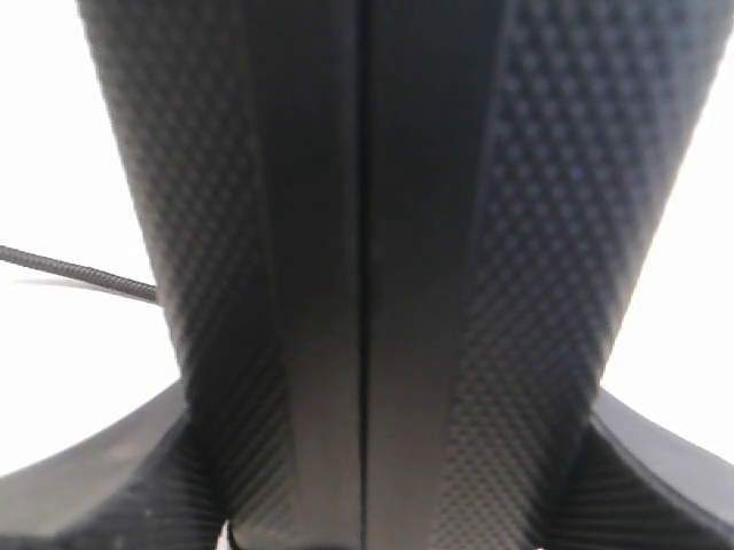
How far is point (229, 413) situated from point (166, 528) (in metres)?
0.016

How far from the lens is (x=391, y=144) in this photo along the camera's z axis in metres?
0.055

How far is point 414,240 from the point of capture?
6.1 cm

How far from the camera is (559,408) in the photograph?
0.076 m

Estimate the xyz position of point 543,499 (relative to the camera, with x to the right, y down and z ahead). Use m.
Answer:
(0.027, 0.038, 0.088)

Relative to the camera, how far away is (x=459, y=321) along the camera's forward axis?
0.218 ft

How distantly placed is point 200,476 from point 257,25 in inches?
2.62

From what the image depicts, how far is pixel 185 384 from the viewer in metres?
0.082

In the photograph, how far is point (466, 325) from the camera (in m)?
0.067

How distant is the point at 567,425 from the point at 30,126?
363mm

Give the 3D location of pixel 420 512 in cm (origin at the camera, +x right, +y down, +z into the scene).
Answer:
(0.9, 4.1, 8.9)

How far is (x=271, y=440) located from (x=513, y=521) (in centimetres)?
4.0

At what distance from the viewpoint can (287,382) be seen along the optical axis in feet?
0.246

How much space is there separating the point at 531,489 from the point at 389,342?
0.120ft

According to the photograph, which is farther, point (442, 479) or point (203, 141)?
point (442, 479)

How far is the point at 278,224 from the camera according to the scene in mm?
61

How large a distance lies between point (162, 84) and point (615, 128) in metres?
0.044

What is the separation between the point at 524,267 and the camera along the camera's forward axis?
6.2cm

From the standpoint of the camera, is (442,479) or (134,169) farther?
(442,479)

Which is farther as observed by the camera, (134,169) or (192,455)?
(192,455)

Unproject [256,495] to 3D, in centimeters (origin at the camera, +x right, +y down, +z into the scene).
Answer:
(-1.8, 3.9, 9.1)
